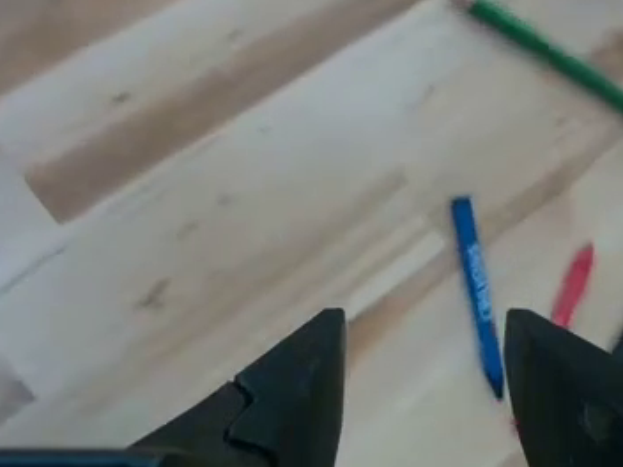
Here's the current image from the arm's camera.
Input: quick one: does the red crayon at x=574, y=283 move right or left to get to the blue crayon at x=476, y=290?
Output: left
Input: Advancing 6 cm: do the gripper fingertips pass the red crayon at x=574, y=283? Answer yes or no.
Output: no
